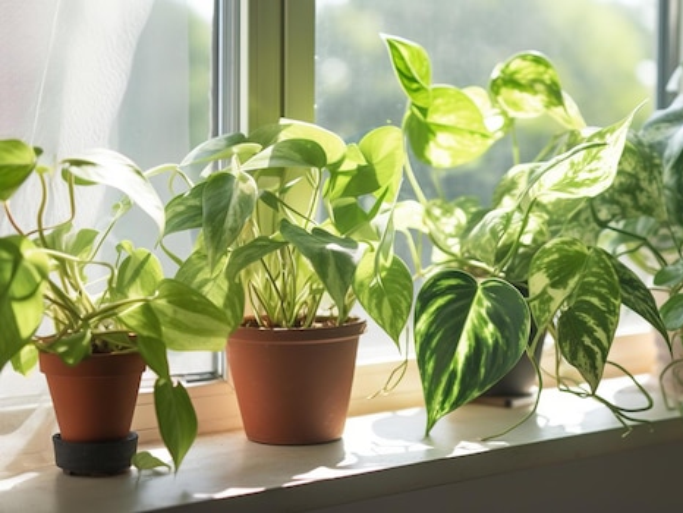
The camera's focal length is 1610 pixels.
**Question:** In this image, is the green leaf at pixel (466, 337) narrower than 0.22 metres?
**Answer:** yes

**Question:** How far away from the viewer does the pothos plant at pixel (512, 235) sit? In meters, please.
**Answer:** 1.60

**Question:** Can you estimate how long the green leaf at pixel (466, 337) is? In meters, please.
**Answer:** 0.15

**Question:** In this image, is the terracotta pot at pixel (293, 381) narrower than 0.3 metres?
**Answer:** yes

